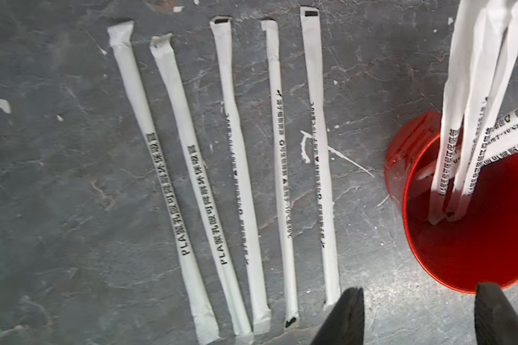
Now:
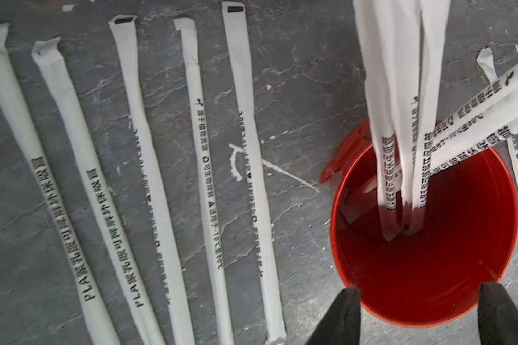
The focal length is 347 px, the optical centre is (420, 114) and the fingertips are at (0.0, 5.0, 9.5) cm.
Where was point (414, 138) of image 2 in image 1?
[477, 131]
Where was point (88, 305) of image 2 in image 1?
[184, 259]
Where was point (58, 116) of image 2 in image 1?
[167, 100]
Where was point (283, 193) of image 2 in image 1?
[344, 176]
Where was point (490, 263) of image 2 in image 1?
out of view
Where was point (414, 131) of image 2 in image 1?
[479, 125]
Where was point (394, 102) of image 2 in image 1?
[469, 100]
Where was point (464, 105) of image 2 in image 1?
out of view
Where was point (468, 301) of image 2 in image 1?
[507, 281]
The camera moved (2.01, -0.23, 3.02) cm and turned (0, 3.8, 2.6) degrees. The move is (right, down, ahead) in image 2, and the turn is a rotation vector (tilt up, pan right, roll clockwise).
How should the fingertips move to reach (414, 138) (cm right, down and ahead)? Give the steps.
Match in image 1: (477, 131)
Lens distortion: small
With the camera's turn undone = (477, 131) rotated by (0, -3.8, -2.6) degrees = (454, 129)
Shift in x = 454 - 414 = 40 px
Pixels from centre = 454 - 420 = 34 px
Depth = (focal length * move right - pixels from centre * move ahead) / shift = (347 * 2.01 - 34 * 3.02) / 40 = (697.47 - 102.68) / 40 = 594.79 / 40 = 14.9 cm
Right of the camera = (x - centre x) * depth / focal length = (414 - 420) * 14.9 / 347 = -0.3 cm
Down from the camera = (y - centre y) * depth / focal length = (138 - 114) * 14.9 / 347 = 1.0 cm
From the fingertips = (right, down, depth) - fingertips = (-0.3, 1.0, 14.9) - (0.0, 5.0, 9.5) = (-0.3, -4.0, 5.4) cm
If I closed now, would that point be between the fingertips? no
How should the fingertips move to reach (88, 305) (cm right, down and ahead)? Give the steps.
Match in image 1: (184, 259)
Lens distortion: small
With the camera's turn undone = (184, 259) rotated by (0, -3.8, -2.6) degrees = (156, 278)
Shift in x = 156 - 88 = 68 px
Pixels from centre = 156 - 420 = -264 px
Depth = (focal length * move right - pixels from centre * move ahead) / shift = (347 * 2.01 - (-264) * 3.02) / 68 = (697.47 - (-797.28)) / 68 = 1494.75 / 68 = 22.0 cm
Right of the camera: about -21.2 cm
Down from the camera: about 11.5 cm
From the fingertips = (right, down, depth) - fingertips = (-21.2, 11.5, 22.0) - (0.0, 5.0, 9.5) = (-21.2, 6.5, 12.5) cm
If I closed now, would that point be between the fingertips? no
